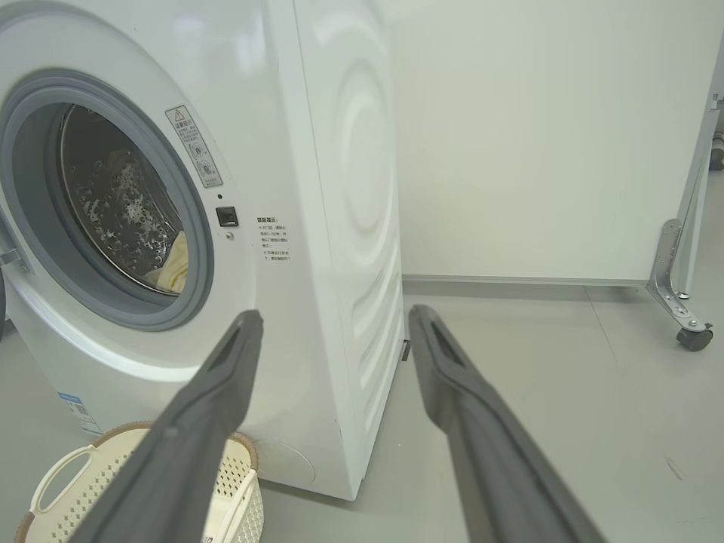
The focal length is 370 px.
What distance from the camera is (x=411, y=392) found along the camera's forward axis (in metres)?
0.744

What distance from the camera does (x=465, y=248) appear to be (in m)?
0.985

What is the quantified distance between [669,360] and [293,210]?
0.848 meters

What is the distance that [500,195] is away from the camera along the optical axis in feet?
2.979

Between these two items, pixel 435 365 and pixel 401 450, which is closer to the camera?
pixel 435 365

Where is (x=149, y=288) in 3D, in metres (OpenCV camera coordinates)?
(-0.336, 0.027, 0.567)

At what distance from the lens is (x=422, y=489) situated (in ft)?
1.859

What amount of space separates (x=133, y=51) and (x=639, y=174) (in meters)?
0.958

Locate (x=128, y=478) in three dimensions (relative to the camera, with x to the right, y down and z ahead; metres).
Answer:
(-0.038, 0.034, 0.058)

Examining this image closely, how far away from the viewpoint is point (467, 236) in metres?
0.969

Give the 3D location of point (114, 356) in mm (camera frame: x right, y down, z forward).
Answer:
(-378, 130, 539)

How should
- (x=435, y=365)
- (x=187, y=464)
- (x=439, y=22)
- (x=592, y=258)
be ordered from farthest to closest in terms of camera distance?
(x=592, y=258) > (x=439, y=22) > (x=435, y=365) > (x=187, y=464)

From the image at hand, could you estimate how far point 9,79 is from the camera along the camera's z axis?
1.169 ft

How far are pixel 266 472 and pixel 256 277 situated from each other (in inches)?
13.62

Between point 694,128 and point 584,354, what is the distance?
51.6 centimetres

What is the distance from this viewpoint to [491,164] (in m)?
0.880

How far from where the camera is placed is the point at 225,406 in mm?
79

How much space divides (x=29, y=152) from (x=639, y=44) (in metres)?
1.043

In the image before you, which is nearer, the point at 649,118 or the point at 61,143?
the point at 61,143

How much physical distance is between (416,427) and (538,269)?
0.540 metres

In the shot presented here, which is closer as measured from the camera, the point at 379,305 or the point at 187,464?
the point at 187,464

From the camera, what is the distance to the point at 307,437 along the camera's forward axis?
48.0 cm

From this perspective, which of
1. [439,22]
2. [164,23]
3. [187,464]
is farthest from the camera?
[439,22]
